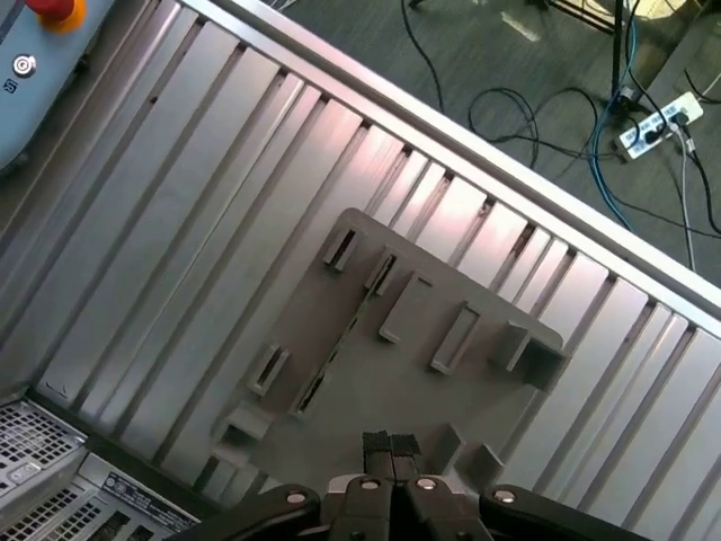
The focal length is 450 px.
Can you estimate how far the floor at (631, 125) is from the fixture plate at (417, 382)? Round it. It's about 1.19 meters.
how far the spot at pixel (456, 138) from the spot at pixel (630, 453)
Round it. Somewhere around 0.30 meters.
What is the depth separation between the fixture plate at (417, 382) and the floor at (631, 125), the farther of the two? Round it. The floor at (631, 125) sits 0.83 meters further back.
